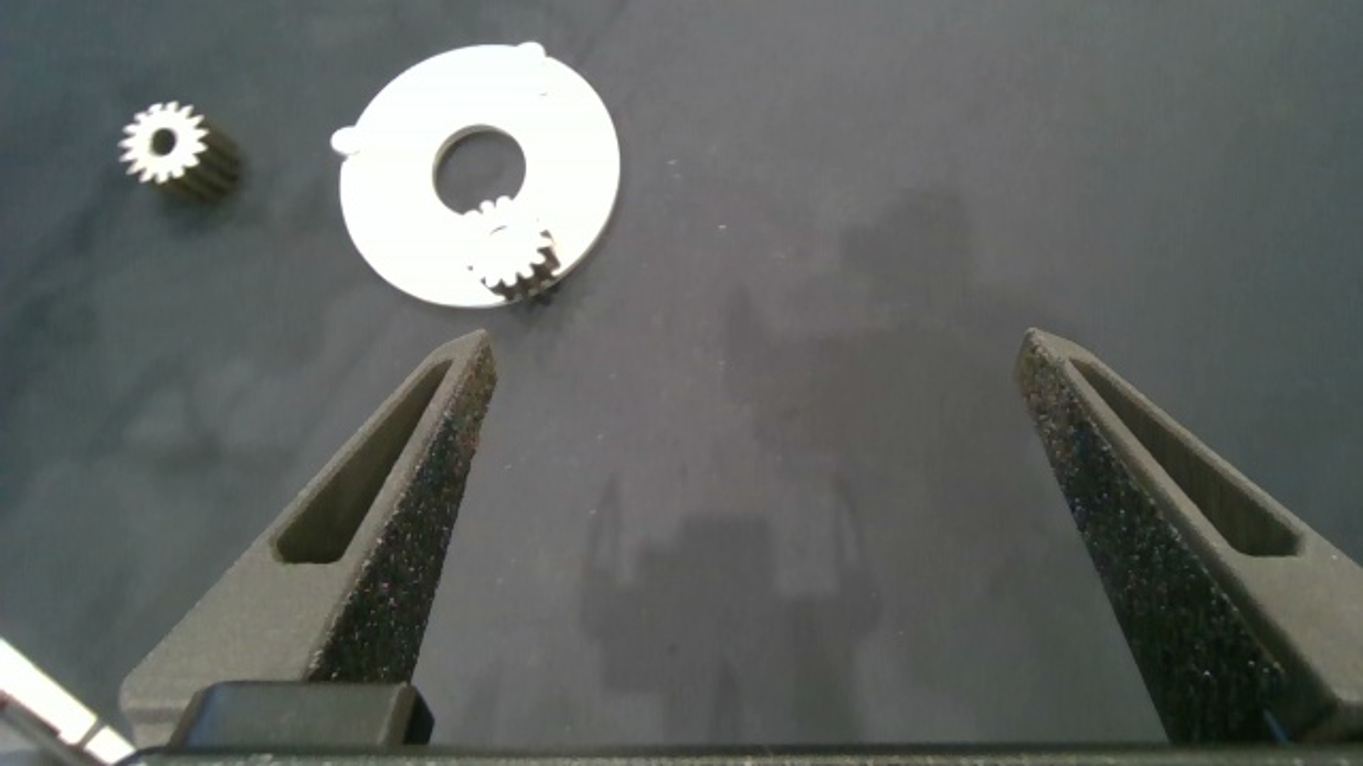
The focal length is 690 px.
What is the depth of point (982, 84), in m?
0.35
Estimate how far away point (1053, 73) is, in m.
0.35
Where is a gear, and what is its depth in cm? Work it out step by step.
Location: (177, 158)
Endpoints: (168, 190), (193, 114)
Size in pixels = sqrt((193 - 168)^2 + (190 - 114)^2) = 80 px
Actual size: about 4.0 cm
Distance from the camera = focal length * actual size / size in pixels = 690 * 4.0 / 80 = 34.5 cm
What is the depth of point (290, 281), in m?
0.35
